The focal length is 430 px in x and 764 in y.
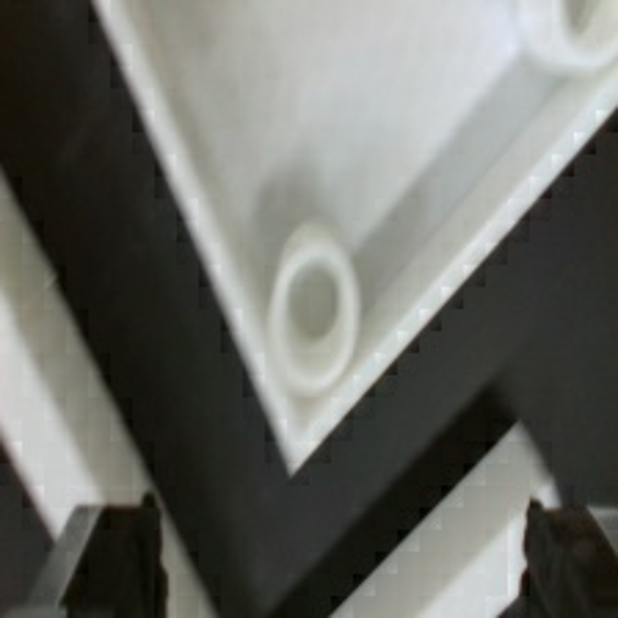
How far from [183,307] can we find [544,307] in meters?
0.157

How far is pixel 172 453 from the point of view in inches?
7.76

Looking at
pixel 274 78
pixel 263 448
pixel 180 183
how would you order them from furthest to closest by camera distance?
pixel 263 448 → pixel 274 78 → pixel 180 183

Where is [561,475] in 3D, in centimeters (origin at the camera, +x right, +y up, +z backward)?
(11.8, -4.6, -20.7)

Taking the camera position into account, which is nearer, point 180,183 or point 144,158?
point 180,183

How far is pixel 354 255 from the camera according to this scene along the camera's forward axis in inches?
7.25

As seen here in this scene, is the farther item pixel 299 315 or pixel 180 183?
pixel 299 315

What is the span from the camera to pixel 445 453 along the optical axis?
20.2 cm

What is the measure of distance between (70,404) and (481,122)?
173 millimetres

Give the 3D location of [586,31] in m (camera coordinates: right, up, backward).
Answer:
(0.095, 0.053, -0.152)

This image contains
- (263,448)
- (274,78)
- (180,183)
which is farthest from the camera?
(263,448)

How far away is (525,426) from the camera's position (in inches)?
7.95

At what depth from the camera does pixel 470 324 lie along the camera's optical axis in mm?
192

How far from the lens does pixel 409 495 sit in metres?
0.206

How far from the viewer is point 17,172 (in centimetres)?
17.4

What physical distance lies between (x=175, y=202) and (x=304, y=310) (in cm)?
5.9

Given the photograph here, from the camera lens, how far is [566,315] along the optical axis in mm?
193

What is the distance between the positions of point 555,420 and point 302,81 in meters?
0.144

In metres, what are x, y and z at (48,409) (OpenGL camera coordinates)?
(-0.099, -0.022, -0.164)

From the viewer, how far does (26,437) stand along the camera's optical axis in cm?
16.5

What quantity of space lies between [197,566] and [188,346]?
6.2 centimetres

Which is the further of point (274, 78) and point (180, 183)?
point (274, 78)

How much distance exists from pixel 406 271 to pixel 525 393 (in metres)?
0.067
